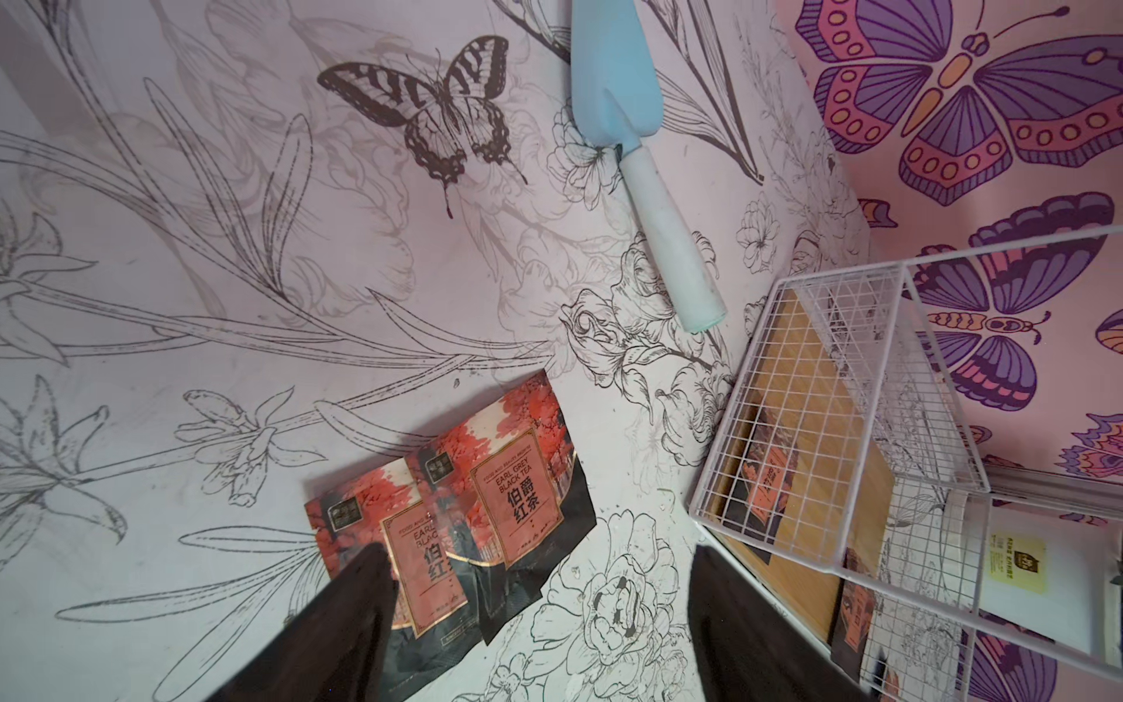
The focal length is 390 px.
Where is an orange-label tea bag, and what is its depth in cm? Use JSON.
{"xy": [512, 476], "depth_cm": 18.0}
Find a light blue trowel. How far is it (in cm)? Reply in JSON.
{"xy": [617, 98], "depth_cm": 22.5}
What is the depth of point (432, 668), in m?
0.161
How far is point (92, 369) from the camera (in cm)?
11.4
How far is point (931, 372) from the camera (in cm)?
52.7
